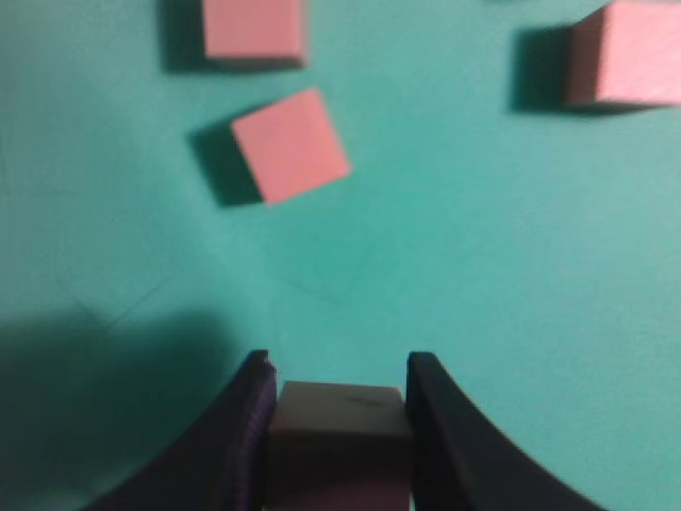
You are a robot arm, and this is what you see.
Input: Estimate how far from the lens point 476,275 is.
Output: It's roughly 0.200 m from the lens.
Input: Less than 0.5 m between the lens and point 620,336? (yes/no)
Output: Yes
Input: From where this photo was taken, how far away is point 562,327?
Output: I'd say 0.201 m.
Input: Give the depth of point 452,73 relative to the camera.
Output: Around 0.189 m.
